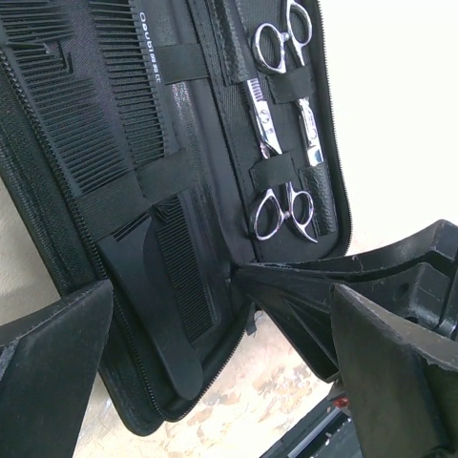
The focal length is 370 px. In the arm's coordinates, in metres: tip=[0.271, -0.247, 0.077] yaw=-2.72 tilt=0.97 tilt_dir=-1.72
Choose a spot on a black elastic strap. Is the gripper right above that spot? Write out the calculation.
Black elastic strap: pixel (181, 61)
Where the gripper would land: (163, 275)
Offset right in the image: about 0.013 m
Offset up in the image: about 0.108 m
Image right, in the arm's axes = (cos(yaw), sin(yaw)) = (cos(-2.72), sin(-2.72)) = (-0.912, -0.409)
Image up, in the arm's axes = (-sin(yaw), cos(yaw)) = (0.409, -0.912)
Move = offset right * image right + offset up * image up = 0.013 * (-0.912, -0.409) + 0.108 * (0.409, -0.912) = (0.032, -0.104) m
New position = tip + move = (0.271, -0.247) + (0.032, -0.104) = (0.303, -0.351) m
Length of the move = sqrt(0.032^2 + (-0.104)^2) = 0.109 m
Lined up (within 0.02 m)? 0.109 >= 0.02, so no
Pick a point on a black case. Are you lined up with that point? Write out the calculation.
Black case: pixel (107, 107)
Where the gripper would land: (163, 275)
Offset right in the image: about -0.029 m
Offset up in the image: about 0.077 m
Image right, in the arm's axes = (cos(yaw), sin(yaw)) = (cos(-2.72), sin(-2.72)) = (-0.912, -0.409)
Image up, in the arm's axes = (-sin(yaw), cos(yaw)) = (0.409, -0.912)
Move = offset right * image right + offset up * image up = -0.029 * (-0.912, -0.409) + 0.077 * (0.409, -0.912) = (0.058, -0.058) m
New position = tip + move = (0.271, -0.247) + (0.058, -0.058) = (0.329, -0.305) m
Length of the move = sqrt(0.058^2 + (-0.058)^2) = 0.082 m
Lined up (within 0.02 m)? 0.082 >= 0.02, so no
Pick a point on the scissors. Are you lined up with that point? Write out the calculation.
Scissors: pixel (268, 140)
Where the gripper would land: (163, 275)
Offset right in the image: about 0.075 m
Offset up in the image: about 0.075 m
Image right, in the arm's axes = (cos(yaw), sin(yaw)) = (cos(-2.72), sin(-2.72)) = (-0.912, -0.409)
Image up, in the arm's axes = (-sin(yaw), cos(yaw)) = (0.409, -0.912)
Move = offset right * image right + offset up * image up = 0.075 * (-0.912, -0.409) + 0.075 * (0.409, -0.912) = (-0.038, -0.099) m
New position = tip + move = (0.271, -0.247) + (-0.038, -0.099) = (0.233, -0.346) m
Length of the move = sqrt((-0.038)^2 + (-0.099)^2) = 0.106 m
Lined up (within 0.02 m)? 0.106 >= 0.02, so no
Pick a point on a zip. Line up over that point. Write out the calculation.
Zip: pixel (67, 193)
Where the gripper would land: (163, 275)
Offset right in the image: about -0.049 m
Offset up in the image: about 0.040 m
Image right, in the arm's axes = (cos(yaw), sin(yaw)) = (cos(-2.72), sin(-2.72)) = (-0.912, -0.409)
Image up, in the arm's axes = (-sin(yaw), cos(yaw)) = (0.409, -0.912)
Move = offset right * image right + offset up * image up = -0.049 * (-0.912, -0.409) + 0.040 * (0.409, -0.912) = (0.061, -0.016) m
New position = tip + move = (0.271, -0.247) + (0.061, -0.016) = (0.332, -0.263) m
Length of the move = sqrt(0.061^2 + (-0.016)^2) = 0.063 m
Lined up before the move (within 0.02 m)? 0.063 >= 0.02, so no
